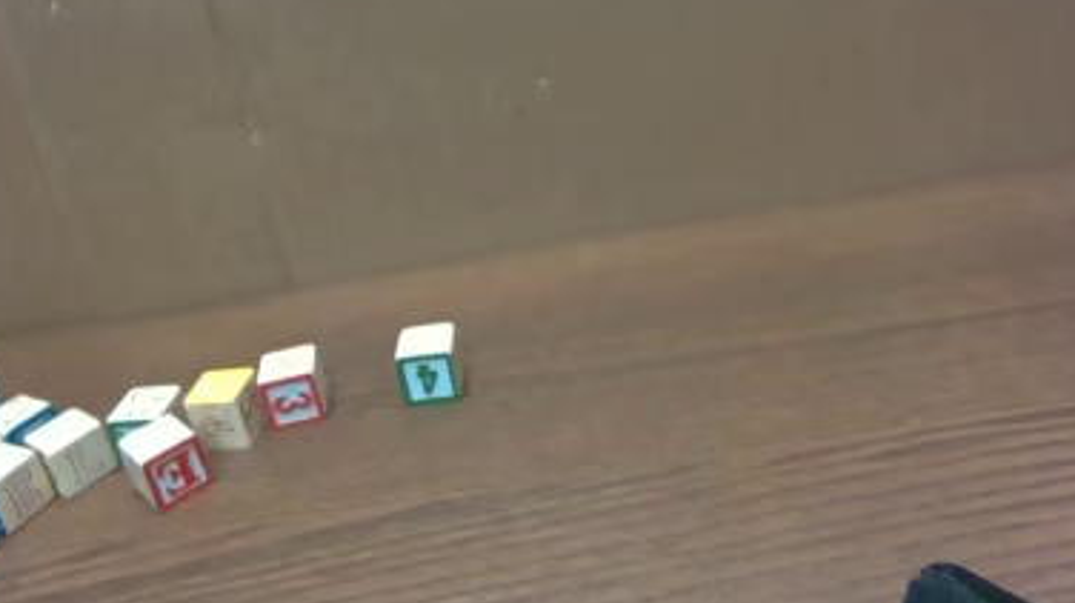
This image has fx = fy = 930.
Verify: width of the butterfly cube at (161, 447) > 2 inches? Yes or no? No
What's the depth of the green-faced cube at (427, 370) in this frame? I need it in inches. Just the number. 18.8
Could you estimate how far the butterfly cube at (161, 447) is from the camera? I need it in inches. Just the number. 17.3
